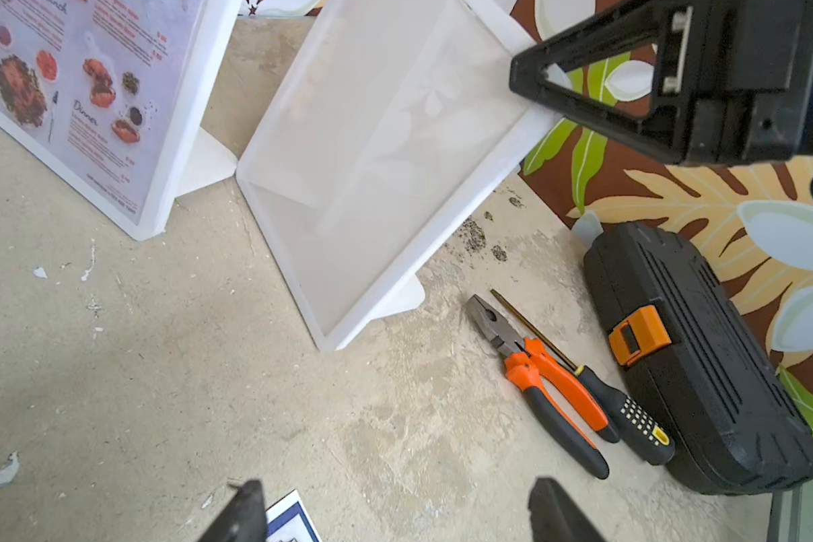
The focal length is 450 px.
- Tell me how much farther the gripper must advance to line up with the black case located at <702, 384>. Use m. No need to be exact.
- 0.23 m from the fingertips.
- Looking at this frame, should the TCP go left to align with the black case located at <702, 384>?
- no
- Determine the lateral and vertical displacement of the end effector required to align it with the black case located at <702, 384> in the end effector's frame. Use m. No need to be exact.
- You'd move 0.25 m right and 0.18 m down.
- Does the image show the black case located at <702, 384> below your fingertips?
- No.
